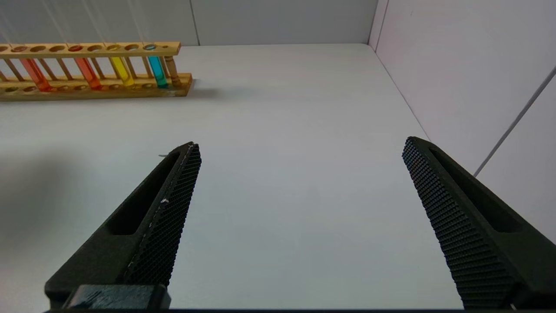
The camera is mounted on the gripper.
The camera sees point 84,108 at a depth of 47 centimetres.
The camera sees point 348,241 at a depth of 29 centimetres.
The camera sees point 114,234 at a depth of 7 centimetres.
